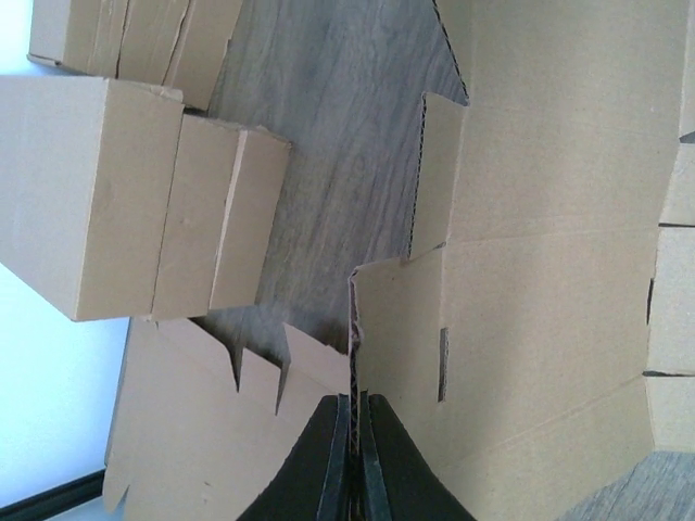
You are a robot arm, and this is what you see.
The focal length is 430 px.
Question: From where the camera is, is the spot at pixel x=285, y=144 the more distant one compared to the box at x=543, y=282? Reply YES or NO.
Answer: YES

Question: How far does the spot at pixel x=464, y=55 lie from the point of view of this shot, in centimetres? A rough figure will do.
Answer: 14

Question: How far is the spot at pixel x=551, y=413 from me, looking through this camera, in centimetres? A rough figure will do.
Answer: 19

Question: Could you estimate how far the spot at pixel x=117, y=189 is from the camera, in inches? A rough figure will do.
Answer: 12

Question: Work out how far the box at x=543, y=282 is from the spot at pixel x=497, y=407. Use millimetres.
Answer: 56

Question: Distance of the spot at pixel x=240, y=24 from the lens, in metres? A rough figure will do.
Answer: 0.49

